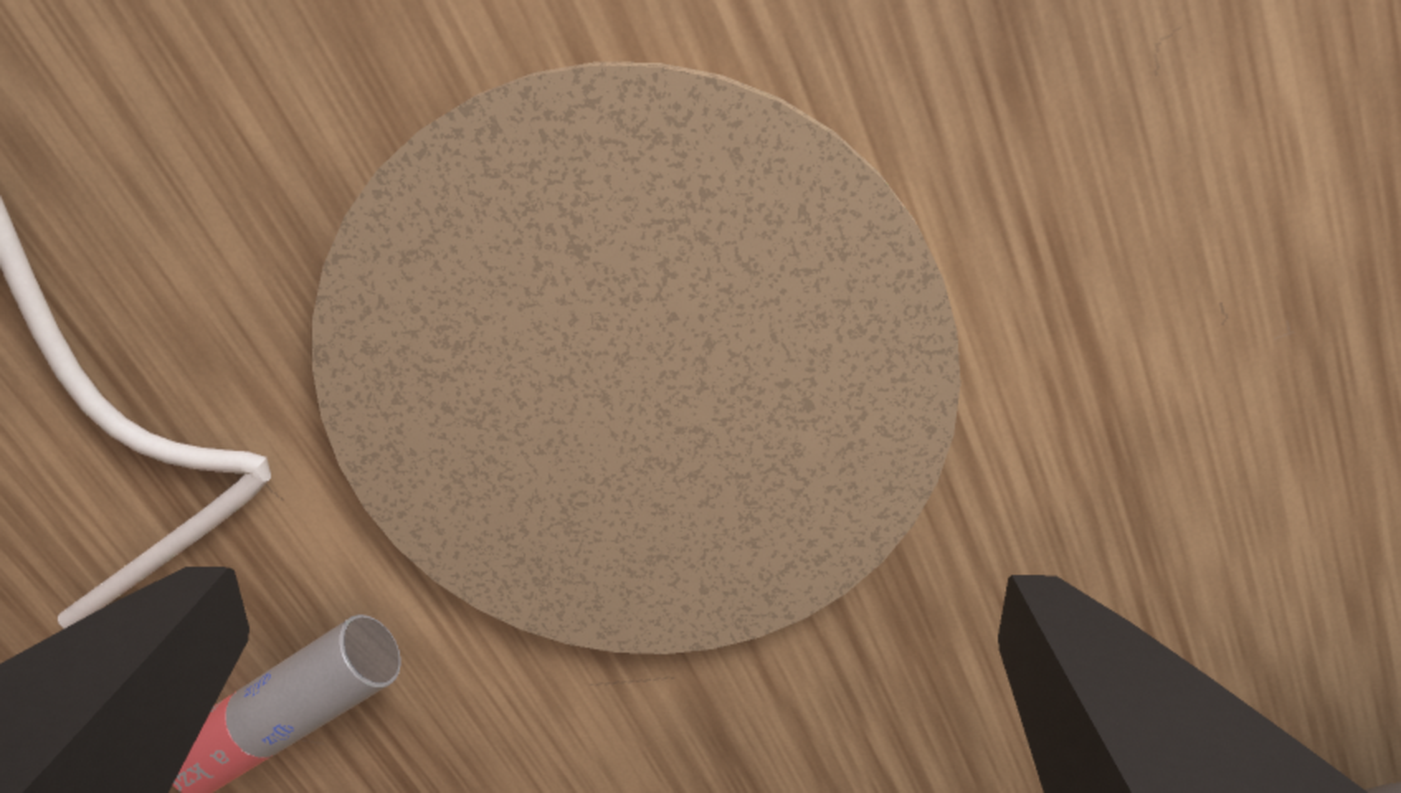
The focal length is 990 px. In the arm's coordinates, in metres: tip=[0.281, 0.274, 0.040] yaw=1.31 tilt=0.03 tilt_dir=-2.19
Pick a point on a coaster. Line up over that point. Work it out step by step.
Coaster: at (636, 357)
Spot straight below the gripper: (659, 393)
Offset right in the image ~ -0.004 m
Offset up in the image ~ 0.006 m
Image right, in the arm's axes = (cos(yaw), sin(yaw)) = (cos(1.31), sin(1.31)) = (0.258, 0.966)
Image up, in the arm's axes = (-sin(yaw), cos(yaw)) = (-0.966, 0.258)
Move = offset right * image right + offset up * image up = -0.004 * (0.258, 0.966) + 0.006 * (-0.966, 0.258) = (-0.007, -0.002) m
New position = tip + move = (0.281, 0.274) + (-0.007, -0.002) = (0.274, 0.272) m
Distance to move = sqrt((-0.007)**2 + (-0.002)**2) = 0.007 m
Lined up before the move (within 0.02 m)? 0.007 < 0.02, so yes
